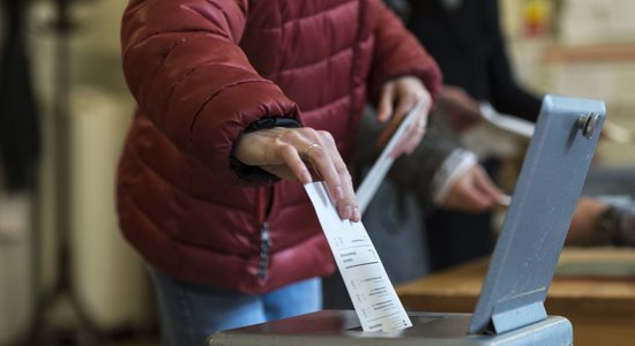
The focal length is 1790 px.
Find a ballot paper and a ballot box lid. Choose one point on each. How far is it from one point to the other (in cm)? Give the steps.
Ballot paper: pixel (359, 266), depth ≈ 196.6 cm
Ballot box lid: pixel (538, 215), depth ≈ 196.8 cm
Offset across the image ≈ 20.5 cm
Depth offset = 196.8 − 196.6 = 0.2 cm
Total distance = √(offset across the image² + depth offset²) = √(20.5² + 0.2²) = 20.5 cm
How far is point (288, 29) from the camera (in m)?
2.433
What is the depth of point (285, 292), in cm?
261.0
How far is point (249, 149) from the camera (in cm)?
201.7
